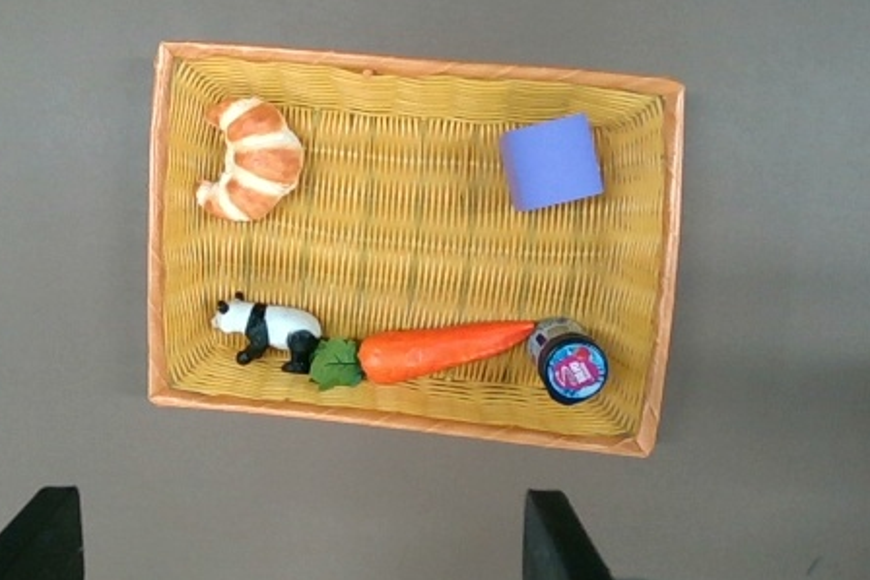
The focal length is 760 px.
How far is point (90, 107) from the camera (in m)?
0.643
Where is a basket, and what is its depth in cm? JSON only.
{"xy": [397, 233], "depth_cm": 62.7}
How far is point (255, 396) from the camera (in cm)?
59.7
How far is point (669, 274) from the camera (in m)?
0.549
